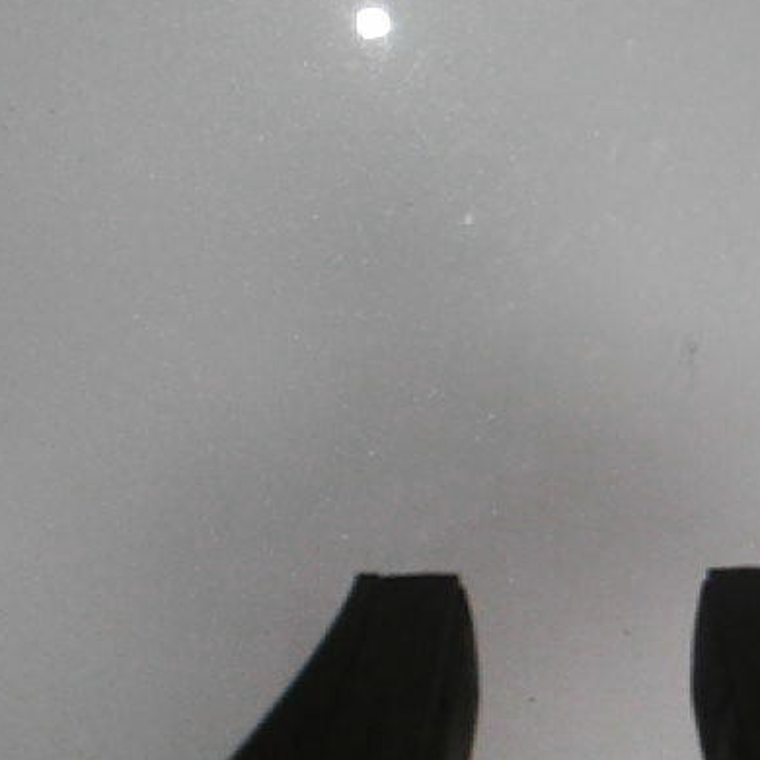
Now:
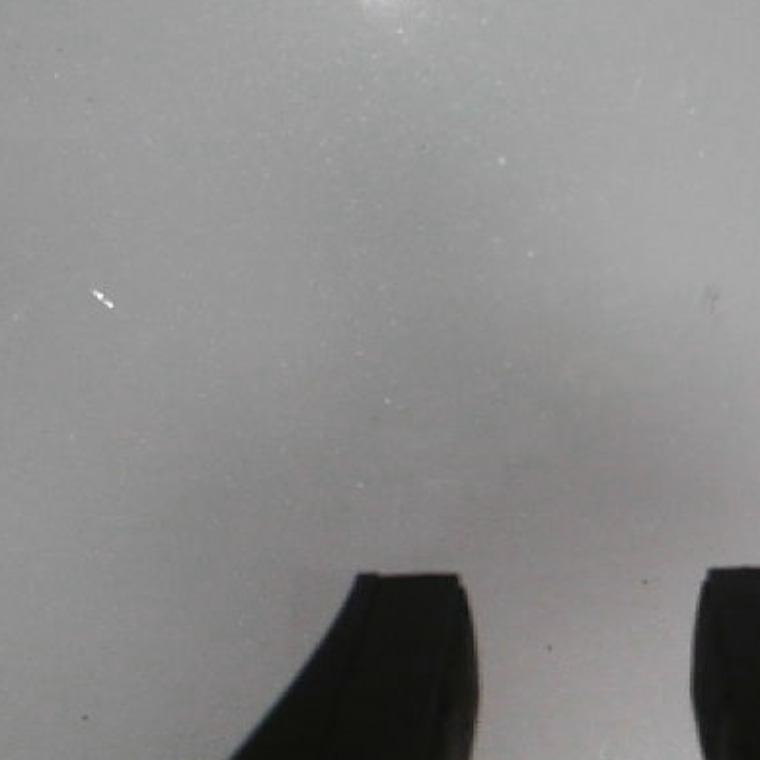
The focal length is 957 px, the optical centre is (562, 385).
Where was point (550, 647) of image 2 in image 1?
[536, 695]
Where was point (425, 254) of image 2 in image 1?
[411, 307]
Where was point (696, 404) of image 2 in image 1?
[677, 451]
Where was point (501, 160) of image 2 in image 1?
[484, 215]
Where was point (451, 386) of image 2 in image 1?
[436, 436]
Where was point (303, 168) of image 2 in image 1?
[290, 224]
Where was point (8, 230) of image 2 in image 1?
[0, 288]
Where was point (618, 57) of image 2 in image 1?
[597, 116]
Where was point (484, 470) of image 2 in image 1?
[469, 519]
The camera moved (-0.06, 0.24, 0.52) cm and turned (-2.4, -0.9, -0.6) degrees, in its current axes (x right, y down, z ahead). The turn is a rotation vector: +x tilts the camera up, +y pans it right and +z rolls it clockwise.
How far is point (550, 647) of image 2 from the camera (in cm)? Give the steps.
Match in image 1: (536, 695)
Lens distortion: small
With the camera's turn undone = (536, 695) rotated by (2.4, 0.9, 0.6) degrees = (548, 651)
Parallax in y = 651 - 647 = 4 px, too small to triangulate
Depth: about 23.4 cm
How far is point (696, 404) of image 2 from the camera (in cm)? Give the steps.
Match in image 1: (677, 451)
Lens distortion: small
With the camera's turn undone = (677, 451) rotated by (2.4, 0.9, 0.6) degrees = (692, 412)
Parallax in y = 412 - 404 = 8 px, too small to triangulate
Depth: about 24.6 cm
